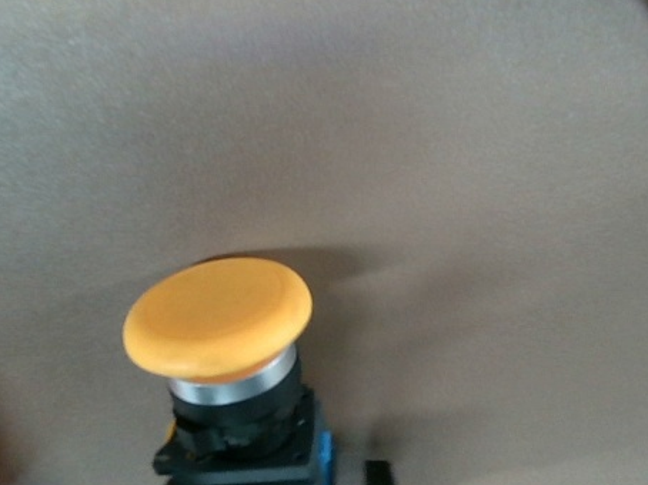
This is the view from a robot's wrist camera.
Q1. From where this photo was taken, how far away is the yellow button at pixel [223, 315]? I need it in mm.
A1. 109

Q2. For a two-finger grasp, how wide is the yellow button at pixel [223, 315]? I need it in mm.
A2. 36

